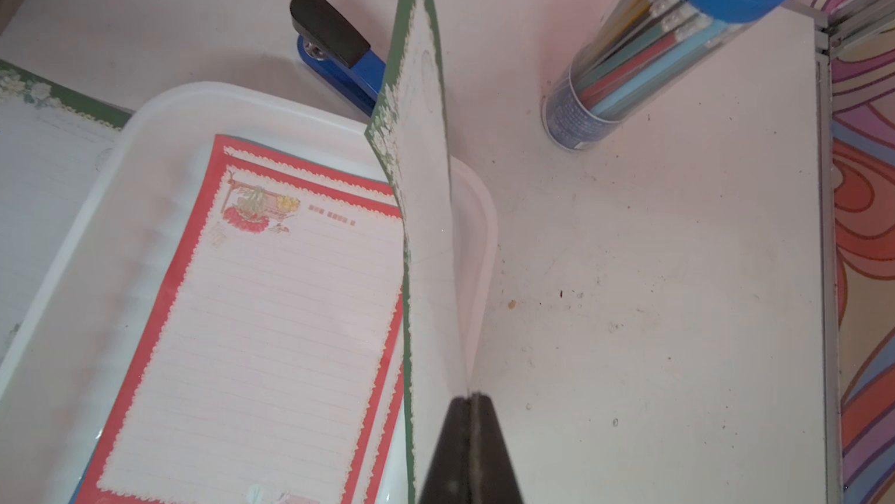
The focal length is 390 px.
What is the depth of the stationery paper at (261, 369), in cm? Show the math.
Real size ≈ 18.9 cm
Opposite edges: (143, 333), (394, 411)
Size in pixels = √((394 - 143)² + (411 - 333)²) = 263 px
Depth = focal length × real size / size in pixels = 390 × 18.9 / 263 = 28.0 cm
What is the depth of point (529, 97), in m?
0.387
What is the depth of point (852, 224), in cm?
44.3
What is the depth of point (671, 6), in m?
0.204
